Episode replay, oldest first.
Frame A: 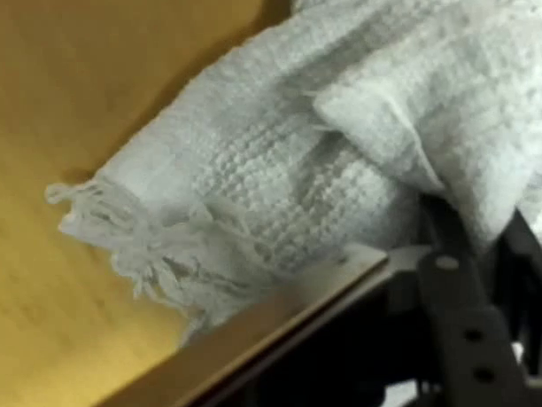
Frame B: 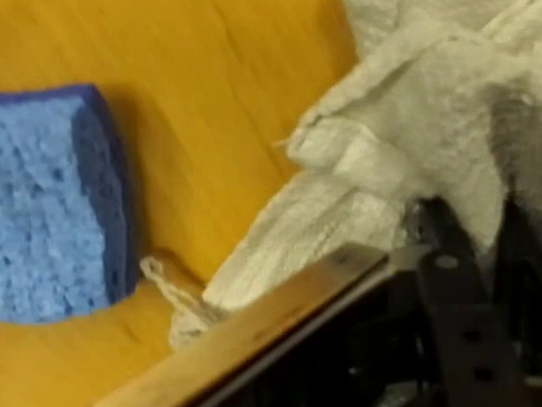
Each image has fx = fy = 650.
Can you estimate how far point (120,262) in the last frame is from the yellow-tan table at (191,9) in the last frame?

roughly 2.8 inches

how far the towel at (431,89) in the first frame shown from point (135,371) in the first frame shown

Best guess: 7.5 inches.

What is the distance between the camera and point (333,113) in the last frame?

Depth: 6.0 inches.

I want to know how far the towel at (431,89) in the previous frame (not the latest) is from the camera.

The depth is 5.4 inches.

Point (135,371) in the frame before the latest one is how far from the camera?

Roughly 11.0 inches.

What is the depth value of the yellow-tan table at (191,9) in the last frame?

6.1 inches, roughly.

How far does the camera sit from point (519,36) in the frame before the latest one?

5.1 inches from the camera.

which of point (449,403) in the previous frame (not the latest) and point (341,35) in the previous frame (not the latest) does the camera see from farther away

The farther one is point (341,35) in the previous frame (not the latest).

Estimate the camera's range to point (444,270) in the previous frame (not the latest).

Depth: 4.7 inches.

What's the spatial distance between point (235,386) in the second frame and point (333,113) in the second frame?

They're about 3.0 inches apart.

